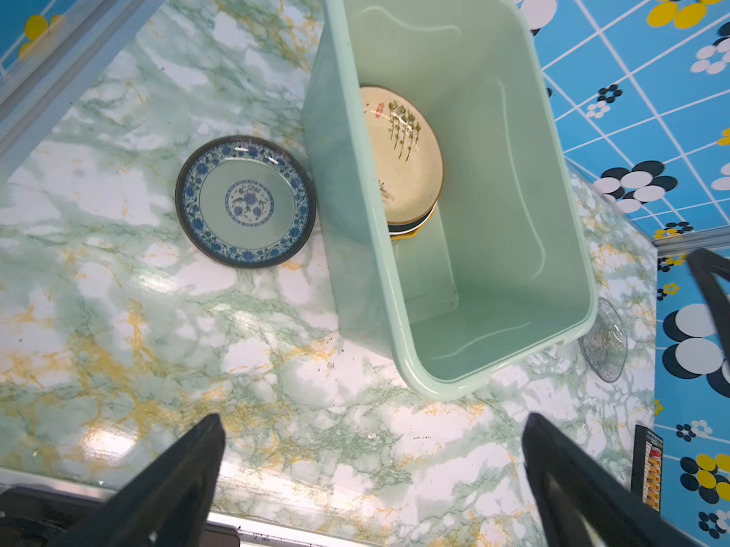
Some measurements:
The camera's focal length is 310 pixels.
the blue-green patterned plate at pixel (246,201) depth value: 36.6 centimeters.
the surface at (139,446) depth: 30.3 centimeters.
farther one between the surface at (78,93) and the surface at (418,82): The surface at (418,82).
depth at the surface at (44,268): 28.6 centimeters.
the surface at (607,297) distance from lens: 68.5 centimeters.
